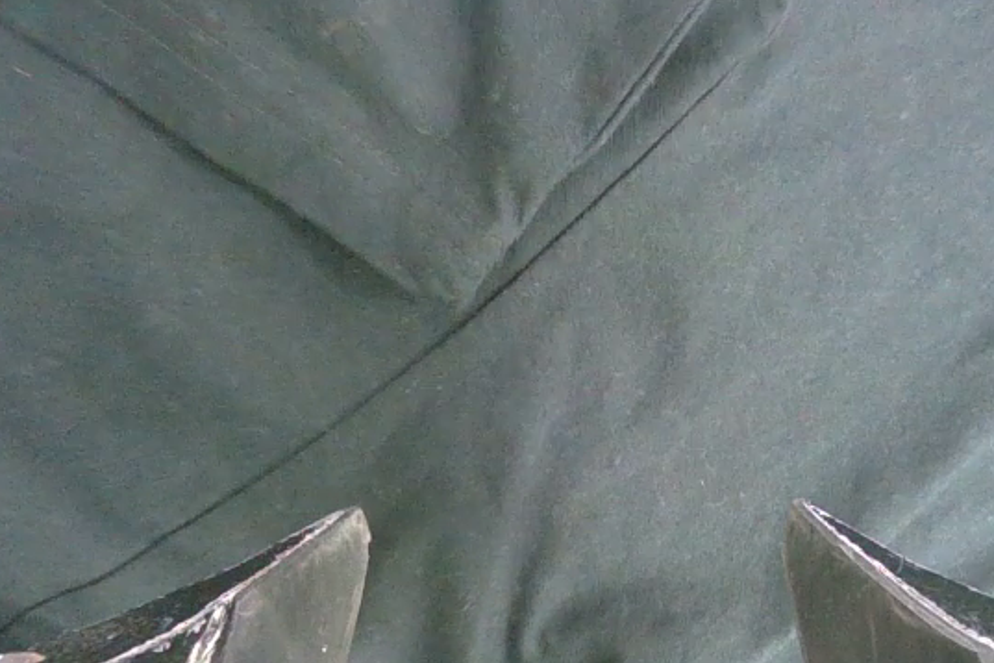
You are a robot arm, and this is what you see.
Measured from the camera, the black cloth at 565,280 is eighteen centimetres away.
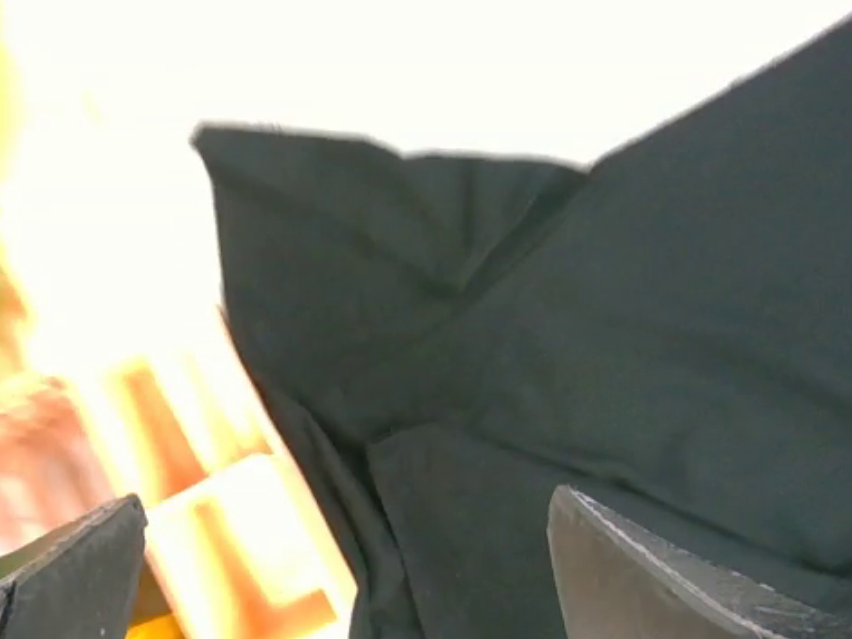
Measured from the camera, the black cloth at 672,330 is thirty-nine centimetres away.
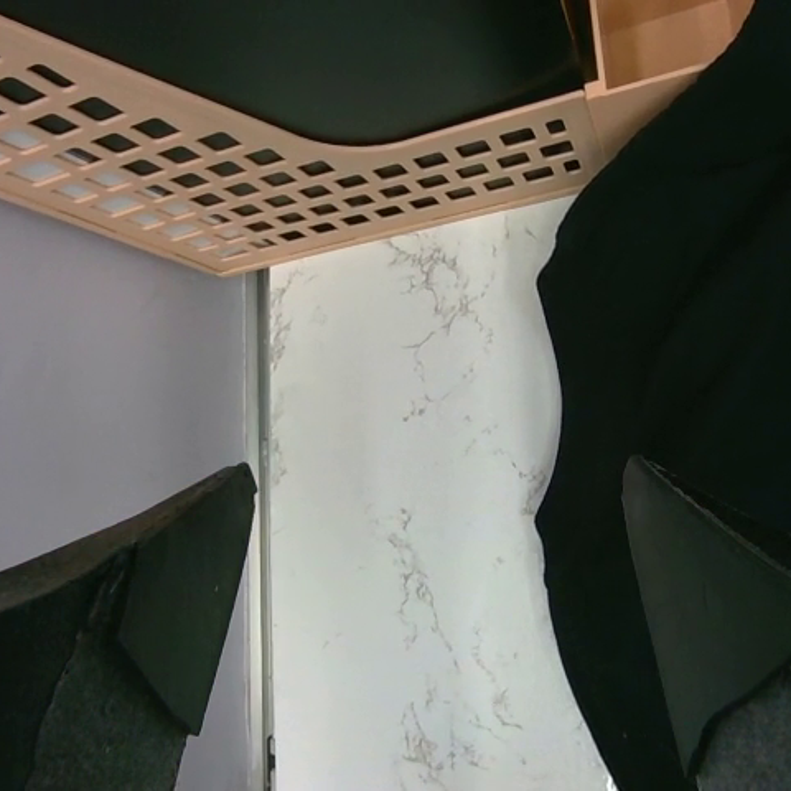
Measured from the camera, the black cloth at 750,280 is twenty-nine centimetres away.
